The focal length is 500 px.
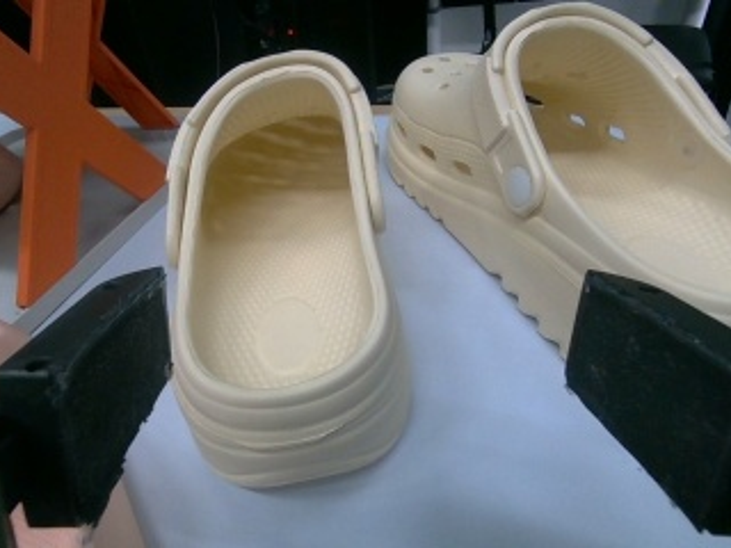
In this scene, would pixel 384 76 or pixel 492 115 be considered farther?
pixel 384 76

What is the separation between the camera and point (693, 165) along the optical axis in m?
0.222

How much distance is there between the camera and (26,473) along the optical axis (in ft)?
0.201

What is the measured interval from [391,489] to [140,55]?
1.609m

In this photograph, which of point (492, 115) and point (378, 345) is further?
point (492, 115)

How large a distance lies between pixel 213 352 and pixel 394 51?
1.739 meters

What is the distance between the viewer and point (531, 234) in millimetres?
211

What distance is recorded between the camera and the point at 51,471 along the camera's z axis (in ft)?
0.200

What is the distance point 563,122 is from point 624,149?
0.178ft

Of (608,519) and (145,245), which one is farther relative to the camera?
(145,245)

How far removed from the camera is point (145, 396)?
0.269ft

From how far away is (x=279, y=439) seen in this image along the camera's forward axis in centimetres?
14.4

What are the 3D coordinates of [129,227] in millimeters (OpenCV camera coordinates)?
(-150, -30, 302)

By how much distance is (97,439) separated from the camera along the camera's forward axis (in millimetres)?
67

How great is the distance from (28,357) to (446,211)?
236 millimetres

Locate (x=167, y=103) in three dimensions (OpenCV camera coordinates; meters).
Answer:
(-0.628, -0.542, 1.521)

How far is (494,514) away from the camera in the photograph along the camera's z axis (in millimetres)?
161

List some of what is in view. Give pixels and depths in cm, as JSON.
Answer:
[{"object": "ridged cream clog", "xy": [286, 300], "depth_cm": 20.0}]
